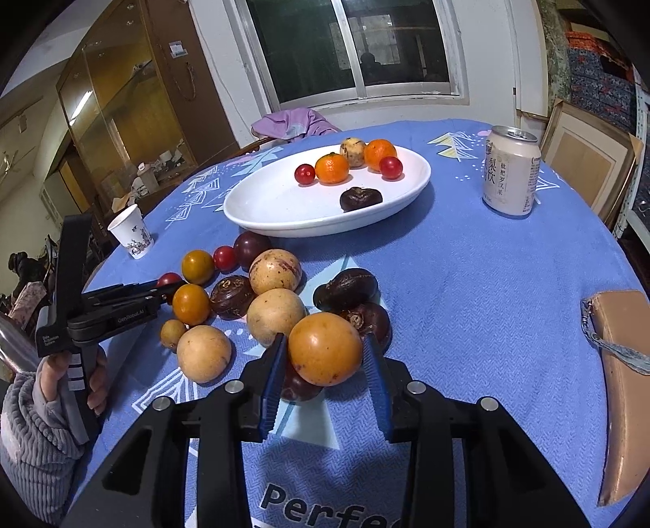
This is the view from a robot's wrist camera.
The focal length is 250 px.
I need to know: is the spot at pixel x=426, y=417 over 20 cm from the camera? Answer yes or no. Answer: No.
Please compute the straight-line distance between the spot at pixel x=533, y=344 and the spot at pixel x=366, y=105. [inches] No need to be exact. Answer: 54 in.
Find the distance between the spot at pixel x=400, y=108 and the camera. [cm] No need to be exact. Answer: 105 cm.
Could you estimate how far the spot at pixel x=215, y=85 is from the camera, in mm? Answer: 1060 mm.
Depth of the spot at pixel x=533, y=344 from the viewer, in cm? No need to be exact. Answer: 12 cm.
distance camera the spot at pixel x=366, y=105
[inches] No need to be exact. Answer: 44 in.
